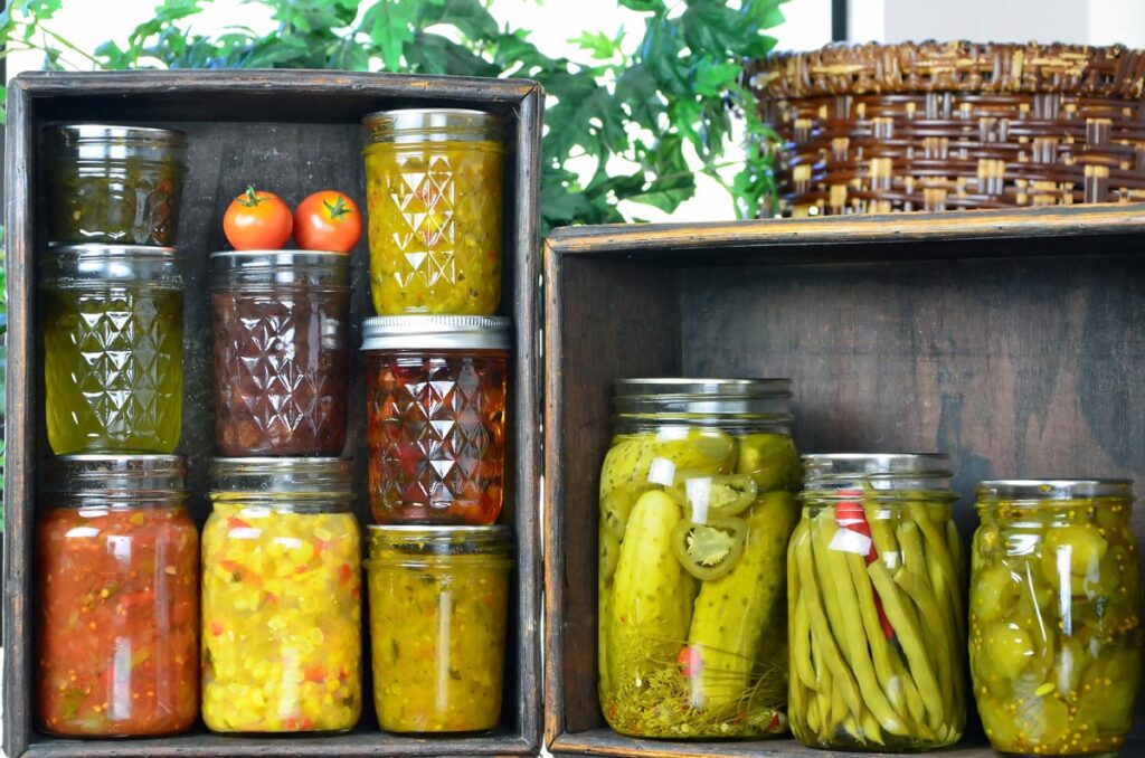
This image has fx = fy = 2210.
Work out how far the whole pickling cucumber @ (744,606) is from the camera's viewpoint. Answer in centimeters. around 102.0 cm
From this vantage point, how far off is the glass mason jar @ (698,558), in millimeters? around 1014 mm
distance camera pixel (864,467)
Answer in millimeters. around 996 mm
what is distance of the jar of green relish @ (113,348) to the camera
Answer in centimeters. around 104.3 cm
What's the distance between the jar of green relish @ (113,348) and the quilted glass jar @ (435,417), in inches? around 6.1 in
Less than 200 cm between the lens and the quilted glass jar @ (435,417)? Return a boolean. true
